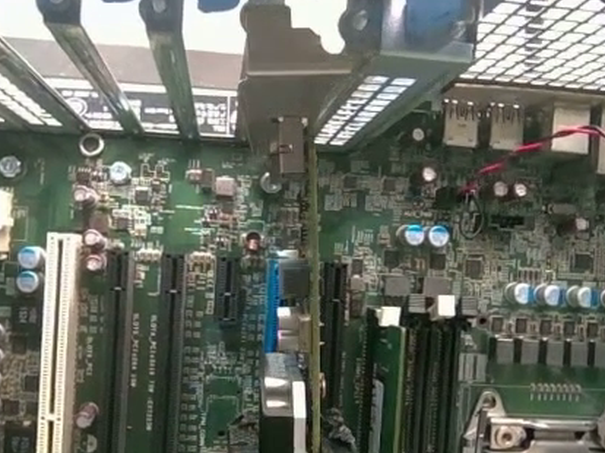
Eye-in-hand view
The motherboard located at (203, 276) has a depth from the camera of 8.7 in.
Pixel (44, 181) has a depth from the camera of 8.5 in.
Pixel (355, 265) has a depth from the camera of 9.0 in.
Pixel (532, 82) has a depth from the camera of 7.9 in.
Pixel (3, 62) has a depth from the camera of 5.5 in.
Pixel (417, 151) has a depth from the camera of 9.2 in.
